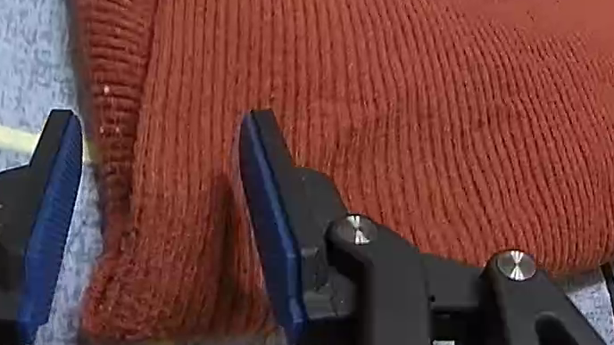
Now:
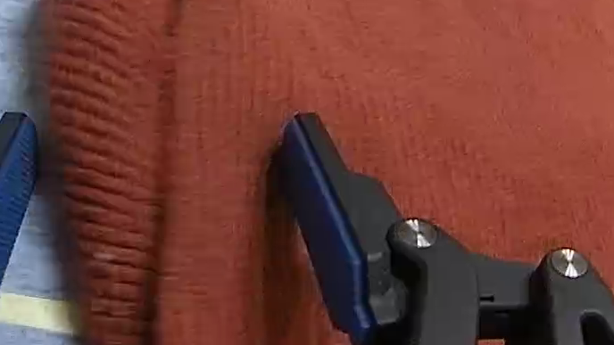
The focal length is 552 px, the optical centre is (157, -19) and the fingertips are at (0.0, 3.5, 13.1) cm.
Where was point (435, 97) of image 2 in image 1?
[407, 6]
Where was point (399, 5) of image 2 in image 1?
out of view
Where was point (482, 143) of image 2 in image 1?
[459, 47]
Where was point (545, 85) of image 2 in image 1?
out of view
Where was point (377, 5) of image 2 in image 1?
out of view
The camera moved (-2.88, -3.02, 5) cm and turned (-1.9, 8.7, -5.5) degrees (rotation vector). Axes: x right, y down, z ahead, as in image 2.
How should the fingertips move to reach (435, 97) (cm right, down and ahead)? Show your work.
Match in image 1: (407, 6)
Lens distortion: too large to triangulate
Depth ≈ 14.9 cm
Right of the camera ≈ 8.4 cm
Down from the camera ≈ 3.5 cm
From the fingertips = (right, down, depth) − fingertips = (8.4, 3.5, 14.9) − (0.0, 3.5, 13.1) = (8.4, 0.0, 1.8) cm
Between the fingers? no
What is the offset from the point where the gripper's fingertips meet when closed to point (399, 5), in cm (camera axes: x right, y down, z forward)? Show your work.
Match in image 1: out of view, so can't triangulate
Depth ≈ 17.8 cm
Right of the camera ≈ 8.4 cm
Down from the camera ≈ 0.9 cm
From the fingertips = (right, down, depth) − fingertips = (8.4, 0.9, 17.8) − (0.0, 3.5, 13.1) = (8.4, -2.6, 4.7) cm
Between the fingers? no
